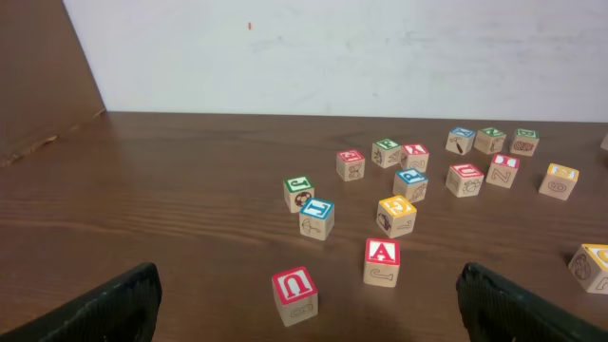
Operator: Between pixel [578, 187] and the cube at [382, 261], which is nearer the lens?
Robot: The cube at [382, 261]
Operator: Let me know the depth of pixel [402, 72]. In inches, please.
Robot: 22 inches
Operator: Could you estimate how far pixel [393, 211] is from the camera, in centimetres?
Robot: 32 centimetres
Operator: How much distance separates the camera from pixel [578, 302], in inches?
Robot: 10 inches
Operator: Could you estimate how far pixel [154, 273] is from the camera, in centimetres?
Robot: 9 centimetres
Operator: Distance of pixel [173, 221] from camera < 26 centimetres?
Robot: No
